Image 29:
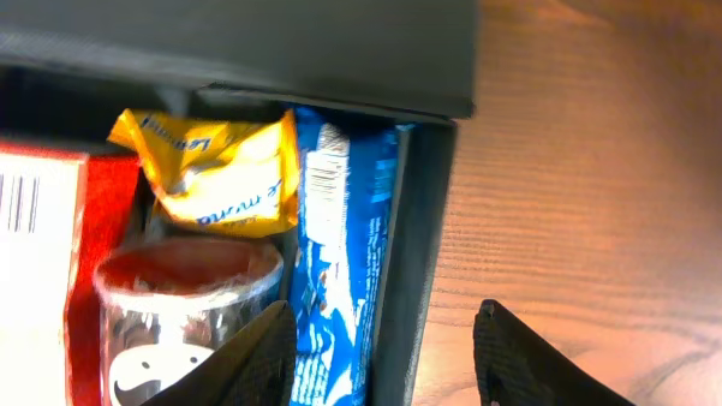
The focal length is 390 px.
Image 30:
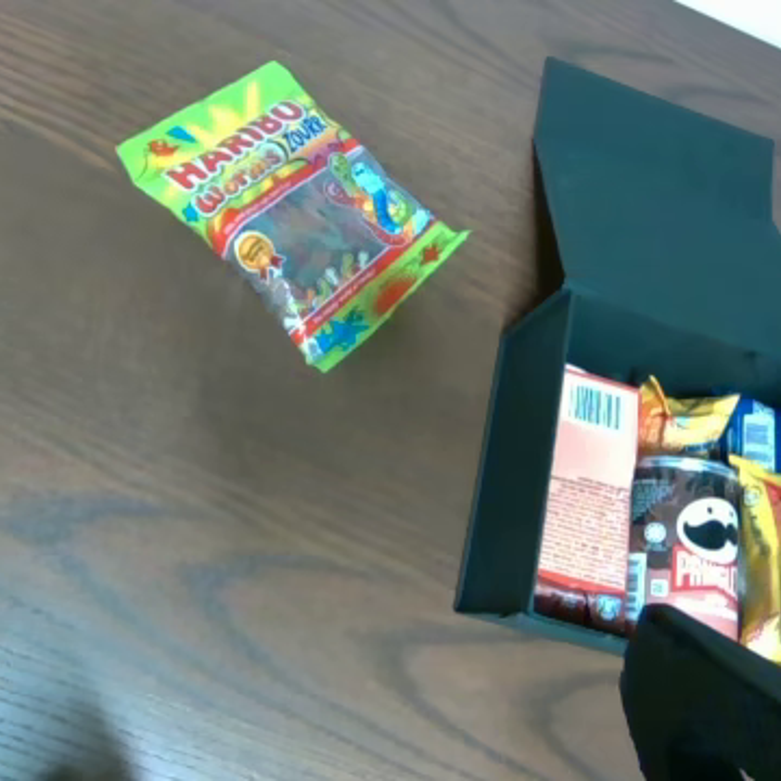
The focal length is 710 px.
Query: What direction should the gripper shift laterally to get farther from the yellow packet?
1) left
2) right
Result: 1)
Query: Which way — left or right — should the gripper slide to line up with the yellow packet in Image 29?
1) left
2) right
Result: 1)
